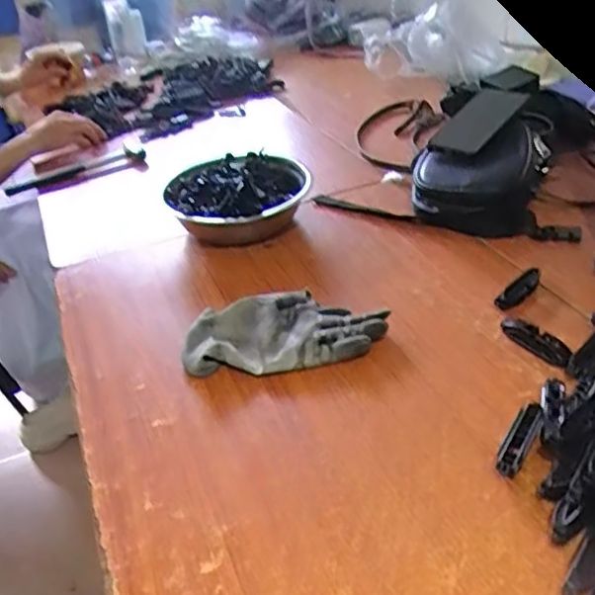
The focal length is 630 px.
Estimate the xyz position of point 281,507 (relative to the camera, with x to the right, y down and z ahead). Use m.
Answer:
(-0.013, 0.163, 0.487)

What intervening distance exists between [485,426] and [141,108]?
1144 mm

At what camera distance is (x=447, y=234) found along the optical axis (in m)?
0.80

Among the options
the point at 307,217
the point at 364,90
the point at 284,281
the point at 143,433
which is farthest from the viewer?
the point at 364,90

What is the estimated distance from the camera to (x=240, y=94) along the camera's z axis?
4.546ft

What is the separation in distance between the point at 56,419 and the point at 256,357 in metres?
0.93

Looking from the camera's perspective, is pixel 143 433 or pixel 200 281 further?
pixel 200 281

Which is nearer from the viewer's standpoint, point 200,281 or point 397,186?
point 200,281

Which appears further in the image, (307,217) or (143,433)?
(307,217)

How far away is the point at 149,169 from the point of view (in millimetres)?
1157

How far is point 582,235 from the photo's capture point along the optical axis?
30.07 inches

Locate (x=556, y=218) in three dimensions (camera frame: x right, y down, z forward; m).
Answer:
(0.329, -0.100, 0.798)

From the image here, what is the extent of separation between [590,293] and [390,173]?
384mm

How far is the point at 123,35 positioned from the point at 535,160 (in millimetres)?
1362

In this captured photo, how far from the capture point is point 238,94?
139.0cm

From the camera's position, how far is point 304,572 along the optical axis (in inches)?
17.46

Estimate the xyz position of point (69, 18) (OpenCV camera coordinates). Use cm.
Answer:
(-76.7, -94.0, 211.5)

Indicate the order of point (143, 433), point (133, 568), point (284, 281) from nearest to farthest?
point (133, 568), point (143, 433), point (284, 281)

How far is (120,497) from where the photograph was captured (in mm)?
508

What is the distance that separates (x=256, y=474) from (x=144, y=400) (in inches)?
5.87

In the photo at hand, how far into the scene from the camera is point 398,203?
0.88m

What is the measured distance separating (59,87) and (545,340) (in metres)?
1.27

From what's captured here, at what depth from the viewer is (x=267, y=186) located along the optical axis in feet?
2.81
